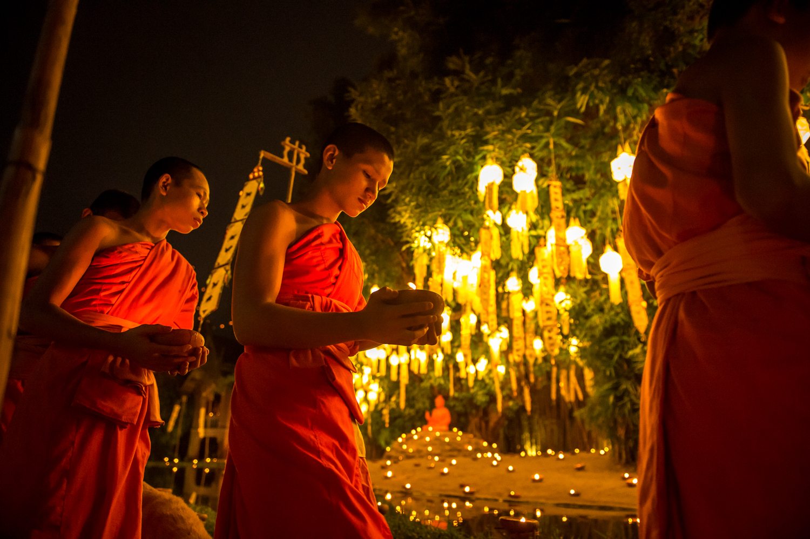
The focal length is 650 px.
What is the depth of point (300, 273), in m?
2.487
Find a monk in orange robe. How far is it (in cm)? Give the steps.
Pixel: (309, 357)
Edges: (286, 536), (341, 127)
Size in the image = √((341 − 286)² + (536 − 127)²) = 413 px
Actual size ≈ 148.1 cm
Depth = focal length × actual size / size in the image = 650 × 148.1 / 413 = 233.1 cm
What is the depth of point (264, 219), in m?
2.463
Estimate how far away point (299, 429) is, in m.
2.270
